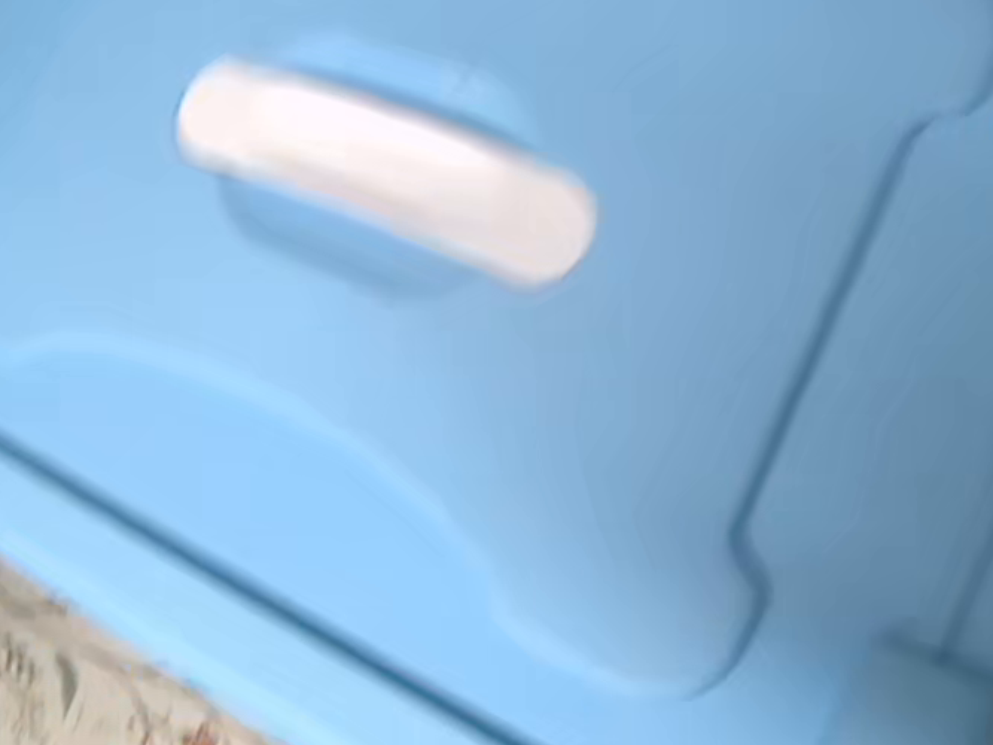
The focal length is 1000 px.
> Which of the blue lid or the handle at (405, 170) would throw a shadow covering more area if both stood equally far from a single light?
the blue lid
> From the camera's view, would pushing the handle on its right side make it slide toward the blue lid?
no
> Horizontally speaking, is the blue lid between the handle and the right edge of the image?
yes
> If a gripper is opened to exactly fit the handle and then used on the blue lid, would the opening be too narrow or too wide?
too narrow
